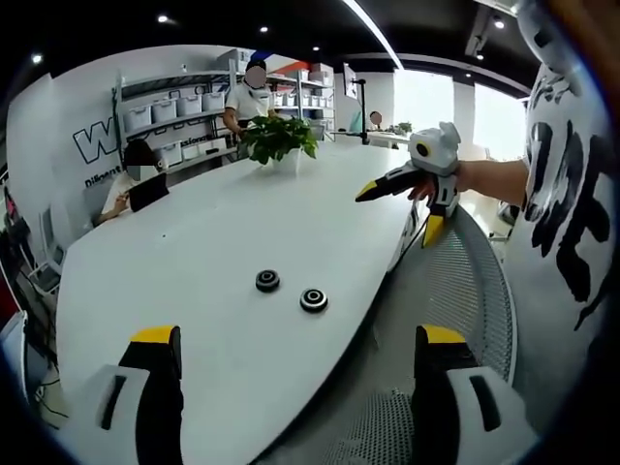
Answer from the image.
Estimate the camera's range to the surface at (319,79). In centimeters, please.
337 centimetres
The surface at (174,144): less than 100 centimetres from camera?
no
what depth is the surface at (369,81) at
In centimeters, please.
403 centimetres
